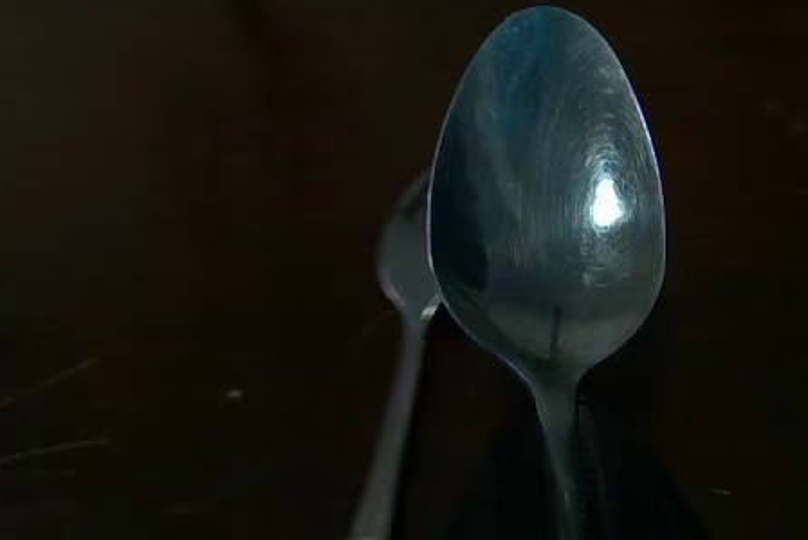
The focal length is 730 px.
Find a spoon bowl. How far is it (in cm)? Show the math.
Position in the image: (545, 197)
Opposite edges: (546, 8), (546, 385)
Size in the image = 385 − 8 = 377 px
Real size ≈ 6.3 cm
Distance from the camera = focal length × real size ÷ size in the image = 730 × 6.3 ÷ 377 = 12.2 cm
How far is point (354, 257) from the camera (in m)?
0.18
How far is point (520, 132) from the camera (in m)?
0.12
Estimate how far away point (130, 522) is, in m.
0.15
